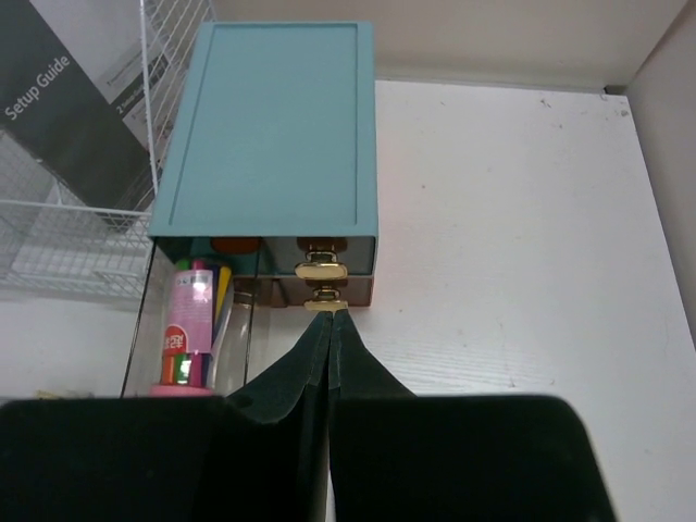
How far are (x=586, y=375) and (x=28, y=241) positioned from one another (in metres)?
0.592

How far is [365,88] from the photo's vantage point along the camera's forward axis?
35.8cm

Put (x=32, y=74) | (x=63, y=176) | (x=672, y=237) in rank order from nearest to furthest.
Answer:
(x=32, y=74) → (x=63, y=176) → (x=672, y=237)

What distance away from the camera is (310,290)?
390 millimetres

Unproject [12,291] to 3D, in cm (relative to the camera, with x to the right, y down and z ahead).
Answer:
(-35.1, 2.9, 44.2)

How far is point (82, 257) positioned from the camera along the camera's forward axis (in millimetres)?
459

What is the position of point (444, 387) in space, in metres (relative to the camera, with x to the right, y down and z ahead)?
(0.087, 0.114, 0.395)

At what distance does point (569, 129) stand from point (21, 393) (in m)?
0.662

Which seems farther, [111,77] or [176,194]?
[111,77]

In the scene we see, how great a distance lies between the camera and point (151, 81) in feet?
1.434

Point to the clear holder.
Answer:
[190, 326]

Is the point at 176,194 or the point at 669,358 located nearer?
the point at 176,194

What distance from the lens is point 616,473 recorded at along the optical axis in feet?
1.187

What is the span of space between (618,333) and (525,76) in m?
0.367

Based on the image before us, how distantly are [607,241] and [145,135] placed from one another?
1.672 feet

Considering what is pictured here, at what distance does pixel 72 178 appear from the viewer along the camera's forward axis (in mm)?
394

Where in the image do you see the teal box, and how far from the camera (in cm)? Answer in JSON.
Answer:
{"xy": [272, 120], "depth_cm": 34.8}

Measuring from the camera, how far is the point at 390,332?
419 mm

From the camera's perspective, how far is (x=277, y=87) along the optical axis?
14.30 inches
